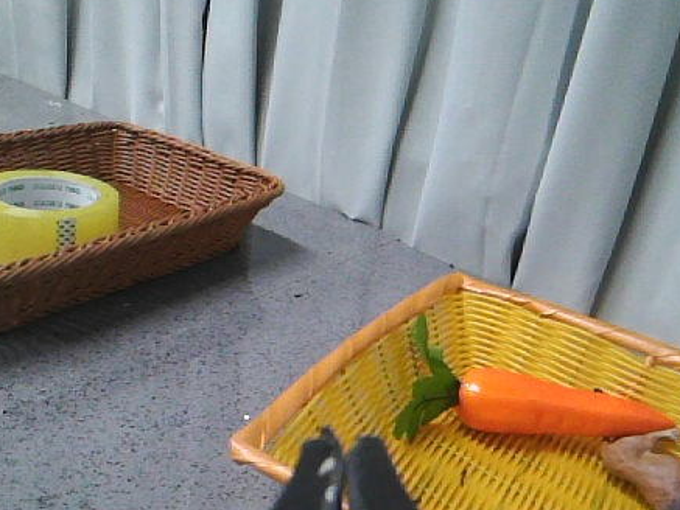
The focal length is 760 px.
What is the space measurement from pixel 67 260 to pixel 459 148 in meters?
0.372

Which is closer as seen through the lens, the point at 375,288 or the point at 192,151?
the point at 375,288

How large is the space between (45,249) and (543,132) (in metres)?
0.424

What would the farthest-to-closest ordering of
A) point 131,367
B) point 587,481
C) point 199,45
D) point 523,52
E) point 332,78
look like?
1. point 199,45
2. point 332,78
3. point 523,52
4. point 131,367
5. point 587,481

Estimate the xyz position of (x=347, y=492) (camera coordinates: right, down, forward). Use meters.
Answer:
(0.001, 0.029, 0.093)

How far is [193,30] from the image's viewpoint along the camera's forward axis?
90.2 cm

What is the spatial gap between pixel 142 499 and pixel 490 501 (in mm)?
194

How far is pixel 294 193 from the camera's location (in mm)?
885

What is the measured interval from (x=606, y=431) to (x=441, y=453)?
10.7 centimetres

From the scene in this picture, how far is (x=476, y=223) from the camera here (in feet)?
2.397

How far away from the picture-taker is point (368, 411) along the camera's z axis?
45.2cm

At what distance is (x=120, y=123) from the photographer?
797 mm

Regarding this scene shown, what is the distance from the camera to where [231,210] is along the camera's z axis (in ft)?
2.054

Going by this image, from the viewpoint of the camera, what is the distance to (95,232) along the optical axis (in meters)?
0.579

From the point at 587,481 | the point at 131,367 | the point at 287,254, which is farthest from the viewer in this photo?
the point at 287,254

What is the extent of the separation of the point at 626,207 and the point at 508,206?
10.2 cm

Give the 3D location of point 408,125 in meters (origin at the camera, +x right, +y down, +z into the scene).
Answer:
(0.071, -0.134, 0.792)

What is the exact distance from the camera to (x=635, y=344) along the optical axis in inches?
20.28

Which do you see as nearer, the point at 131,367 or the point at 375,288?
the point at 131,367

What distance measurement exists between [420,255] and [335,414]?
1.212ft

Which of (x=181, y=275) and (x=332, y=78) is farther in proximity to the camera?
(x=332, y=78)

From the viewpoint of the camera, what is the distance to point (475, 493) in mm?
435

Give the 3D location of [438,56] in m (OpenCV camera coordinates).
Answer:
(0.096, -0.194, 0.757)
